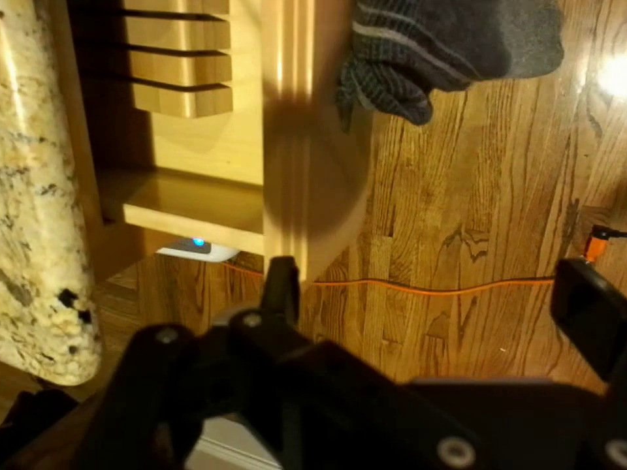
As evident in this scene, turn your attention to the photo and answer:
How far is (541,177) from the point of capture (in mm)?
1014

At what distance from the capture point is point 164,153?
0.41 m

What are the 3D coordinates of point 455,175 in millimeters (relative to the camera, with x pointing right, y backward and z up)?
(327, -1087, 138)

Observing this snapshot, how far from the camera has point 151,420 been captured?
84 mm

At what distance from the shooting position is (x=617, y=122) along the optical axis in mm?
918

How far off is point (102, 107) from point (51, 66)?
0.15m

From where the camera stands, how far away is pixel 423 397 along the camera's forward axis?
0.09m

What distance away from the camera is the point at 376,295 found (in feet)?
4.23

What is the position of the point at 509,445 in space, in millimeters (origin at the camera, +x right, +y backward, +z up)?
(33, -79, -35)

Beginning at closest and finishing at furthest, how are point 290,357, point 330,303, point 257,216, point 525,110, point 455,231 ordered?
point 290,357
point 257,216
point 525,110
point 455,231
point 330,303

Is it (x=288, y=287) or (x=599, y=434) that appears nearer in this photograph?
(x=599, y=434)

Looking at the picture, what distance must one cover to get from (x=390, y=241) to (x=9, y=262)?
993 mm

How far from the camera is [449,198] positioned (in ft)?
3.65

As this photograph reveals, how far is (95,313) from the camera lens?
1.040 feet

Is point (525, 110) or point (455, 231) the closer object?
point (525, 110)

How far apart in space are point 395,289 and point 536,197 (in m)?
0.42

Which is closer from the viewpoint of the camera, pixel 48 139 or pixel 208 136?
pixel 48 139

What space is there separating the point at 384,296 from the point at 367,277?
2.72 inches

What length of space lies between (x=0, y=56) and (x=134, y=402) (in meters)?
0.22

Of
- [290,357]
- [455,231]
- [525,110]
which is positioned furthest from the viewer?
[455,231]

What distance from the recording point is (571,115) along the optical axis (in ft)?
3.11

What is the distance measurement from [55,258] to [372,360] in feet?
3.90

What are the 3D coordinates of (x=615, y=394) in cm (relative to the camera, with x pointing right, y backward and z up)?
(5.2, -8.0, -2.8)
